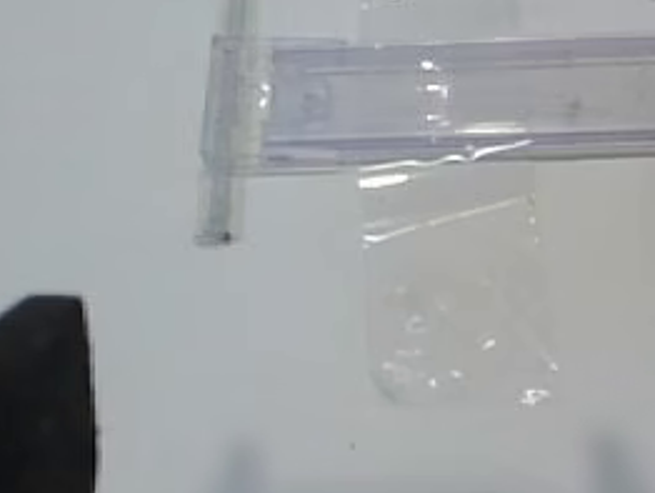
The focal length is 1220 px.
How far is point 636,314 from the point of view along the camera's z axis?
21.7cm

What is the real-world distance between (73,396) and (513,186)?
0.131 meters

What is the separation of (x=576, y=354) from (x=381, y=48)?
7.6 centimetres

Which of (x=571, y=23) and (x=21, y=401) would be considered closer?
(x=21, y=401)

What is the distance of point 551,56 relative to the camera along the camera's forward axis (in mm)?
244

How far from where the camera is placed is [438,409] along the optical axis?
0.701ft

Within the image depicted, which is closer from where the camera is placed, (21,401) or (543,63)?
(21,401)

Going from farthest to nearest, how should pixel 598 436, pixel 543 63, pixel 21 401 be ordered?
pixel 543 63, pixel 598 436, pixel 21 401

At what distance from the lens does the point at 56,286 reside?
234mm

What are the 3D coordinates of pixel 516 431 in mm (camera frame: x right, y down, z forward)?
(32, 31, 211)

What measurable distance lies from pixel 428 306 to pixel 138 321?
2.07 inches

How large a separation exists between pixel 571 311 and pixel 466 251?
22 mm

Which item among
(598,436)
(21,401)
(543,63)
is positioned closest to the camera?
(21,401)

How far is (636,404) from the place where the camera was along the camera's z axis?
0.210m

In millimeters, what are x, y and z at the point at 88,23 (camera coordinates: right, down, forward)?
(-51, -47, 262)

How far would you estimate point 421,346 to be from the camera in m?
0.219

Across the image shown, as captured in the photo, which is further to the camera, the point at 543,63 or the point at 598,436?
the point at 543,63

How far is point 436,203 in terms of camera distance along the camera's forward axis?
0.232m

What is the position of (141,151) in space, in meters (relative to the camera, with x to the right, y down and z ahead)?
(-0.037, -0.019, 0.245)

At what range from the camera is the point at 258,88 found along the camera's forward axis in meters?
0.249

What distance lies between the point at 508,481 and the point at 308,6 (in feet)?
0.354

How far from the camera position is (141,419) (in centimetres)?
22.0

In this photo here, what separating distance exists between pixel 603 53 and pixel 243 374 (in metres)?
0.096
